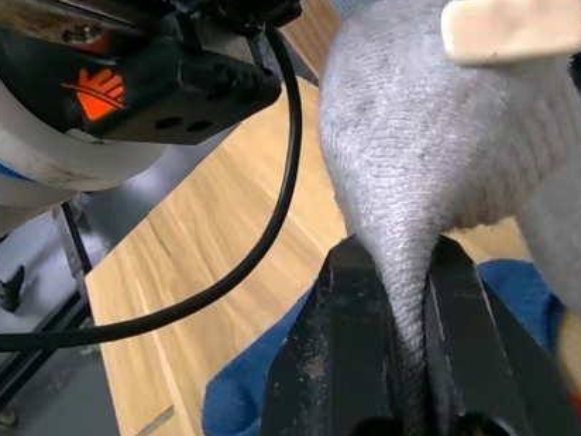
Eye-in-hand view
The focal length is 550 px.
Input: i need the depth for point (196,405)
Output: approximately 392mm
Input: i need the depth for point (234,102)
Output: approximately 112mm
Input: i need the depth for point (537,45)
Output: approximately 71mm
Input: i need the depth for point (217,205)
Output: approximately 539mm
